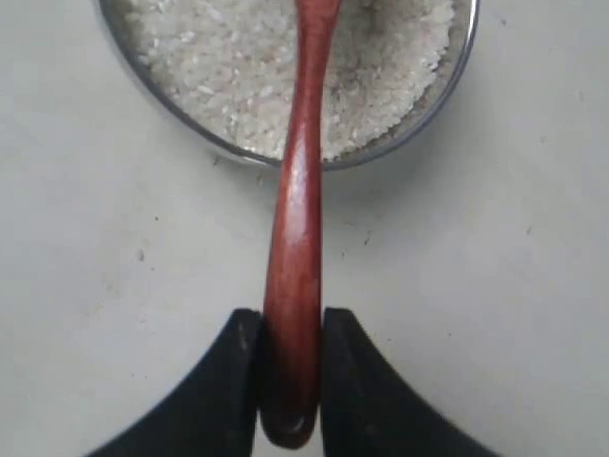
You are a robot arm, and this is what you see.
Give the pixel coordinates of the rice. column 204, row 52
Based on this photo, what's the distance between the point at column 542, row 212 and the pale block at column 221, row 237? No pale block in this image
Compared with the point at column 260, row 358, is the point at column 36, row 174 farther from the camera? (Y/N) Y
